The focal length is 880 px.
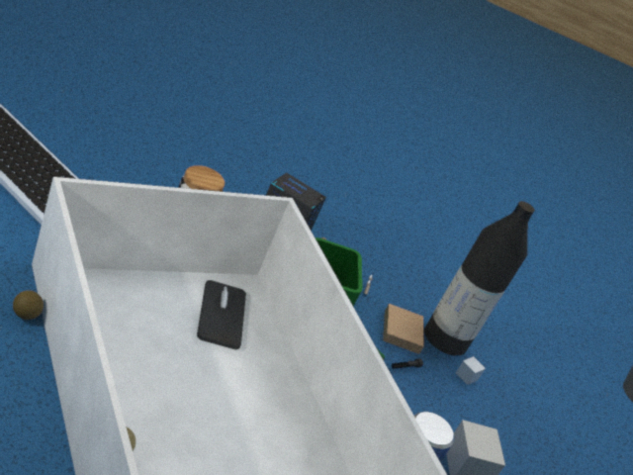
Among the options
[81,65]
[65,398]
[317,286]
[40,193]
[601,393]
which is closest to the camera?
[65,398]

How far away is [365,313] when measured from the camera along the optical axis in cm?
160.8

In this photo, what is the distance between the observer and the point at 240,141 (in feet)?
6.383

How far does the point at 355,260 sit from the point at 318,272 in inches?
9.69

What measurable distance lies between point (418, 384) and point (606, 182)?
130.2 centimetres

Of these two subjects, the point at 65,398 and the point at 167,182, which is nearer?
the point at 65,398

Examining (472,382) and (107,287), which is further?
(472,382)

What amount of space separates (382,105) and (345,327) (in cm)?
119.2

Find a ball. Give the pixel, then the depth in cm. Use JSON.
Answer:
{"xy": [28, 305], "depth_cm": 126.2}

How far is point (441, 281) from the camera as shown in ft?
5.871

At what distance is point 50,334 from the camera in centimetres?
125.6

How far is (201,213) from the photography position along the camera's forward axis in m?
1.433

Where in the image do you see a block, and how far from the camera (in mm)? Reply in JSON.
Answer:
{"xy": [470, 370], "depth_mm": 1541}

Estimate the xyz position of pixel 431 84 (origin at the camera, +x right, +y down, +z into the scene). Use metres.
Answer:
(0.347, -0.460, 2.651)

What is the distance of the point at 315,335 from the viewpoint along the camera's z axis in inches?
54.65

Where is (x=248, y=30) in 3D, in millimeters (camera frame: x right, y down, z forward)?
(-189, -579, 2464)

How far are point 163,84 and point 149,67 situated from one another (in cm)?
7.3

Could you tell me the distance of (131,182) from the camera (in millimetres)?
1663

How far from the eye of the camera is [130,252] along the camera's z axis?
143.2 centimetres
